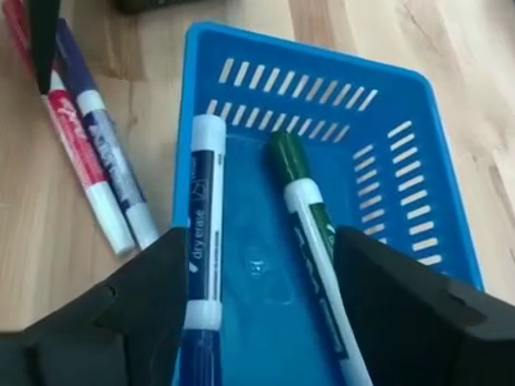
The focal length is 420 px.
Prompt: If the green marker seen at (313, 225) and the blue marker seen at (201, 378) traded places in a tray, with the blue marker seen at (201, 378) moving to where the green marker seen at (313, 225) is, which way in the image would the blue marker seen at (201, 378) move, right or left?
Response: right

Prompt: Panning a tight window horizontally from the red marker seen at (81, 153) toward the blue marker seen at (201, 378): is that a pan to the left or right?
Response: right

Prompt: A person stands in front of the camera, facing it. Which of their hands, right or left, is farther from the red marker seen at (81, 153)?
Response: left

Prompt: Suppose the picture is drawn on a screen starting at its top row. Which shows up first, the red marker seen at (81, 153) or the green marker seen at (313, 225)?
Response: the red marker

